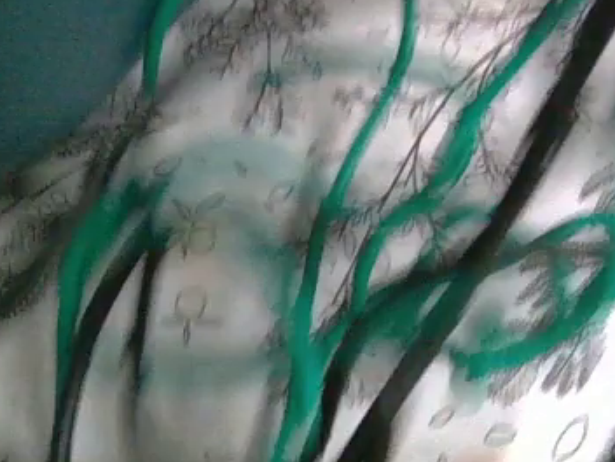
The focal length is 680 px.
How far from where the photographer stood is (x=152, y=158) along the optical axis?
5.52 inches

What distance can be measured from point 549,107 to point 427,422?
0.08 meters

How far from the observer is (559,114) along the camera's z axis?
0.543 feet

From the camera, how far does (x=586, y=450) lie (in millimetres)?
130

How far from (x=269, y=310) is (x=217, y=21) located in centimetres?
6.9

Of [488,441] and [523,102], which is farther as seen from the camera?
[523,102]

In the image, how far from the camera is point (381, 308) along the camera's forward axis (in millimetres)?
135

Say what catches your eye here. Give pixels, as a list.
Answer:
- green cable (325, 210)
- black cable (497, 228)

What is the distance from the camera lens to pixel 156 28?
0.14 meters

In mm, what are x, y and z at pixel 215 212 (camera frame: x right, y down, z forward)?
(-18, -3, 138)

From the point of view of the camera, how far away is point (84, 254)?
5.06 inches

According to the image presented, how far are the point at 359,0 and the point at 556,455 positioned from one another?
0.11 metres

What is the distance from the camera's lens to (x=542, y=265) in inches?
5.77

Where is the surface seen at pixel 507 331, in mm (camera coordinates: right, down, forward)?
(41, 21, 138)

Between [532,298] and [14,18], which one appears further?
[532,298]

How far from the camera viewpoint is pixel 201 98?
14.8cm

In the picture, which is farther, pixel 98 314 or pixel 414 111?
pixel 414 111

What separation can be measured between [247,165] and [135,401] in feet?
0.18
